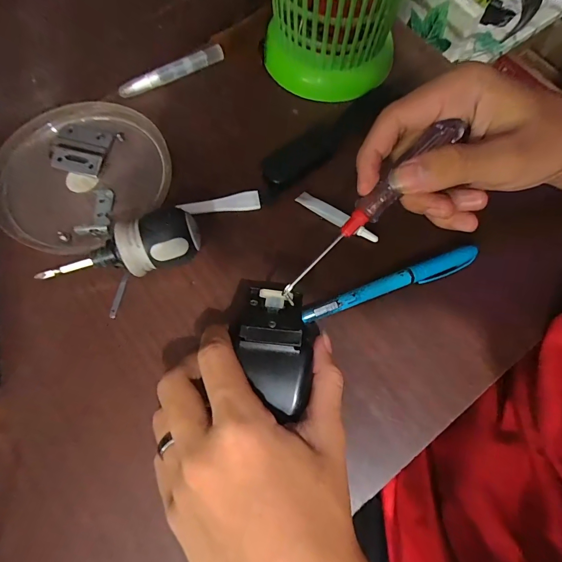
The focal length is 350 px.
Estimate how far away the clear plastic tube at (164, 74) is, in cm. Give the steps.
Edge pixels: (118, 94), (222, 50)
True size across the view ≈ 10.0 cm
Size in pixels = √((222 - 118)² + (94 - 50)²) = 113 px
Depth = focal length × true size / size in pixels = 350 × 10.0 / 113 = 31.0 cm
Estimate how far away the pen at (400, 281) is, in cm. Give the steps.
Edge pixels: (302, 320), (478, 252)
True size across the view ≈ 13.3 cm
Size in pixels = √((478 - 302)² + (320 - 252)²) = 189 px
Depth = focal length × true size / size in pixels = 350 × 13.3 / 189 = 24.6 cm
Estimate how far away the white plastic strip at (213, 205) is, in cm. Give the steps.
Edge pixels: (176, 207), (258, 195)
True size across the view ≈ 6.4 cm
Size in pixels = √((258 - 176)² + (207 - 195)²) = 83 px
Depth = focal length × true size / size in pixels = 350 × 6.4 / 83 = 27.0 cm
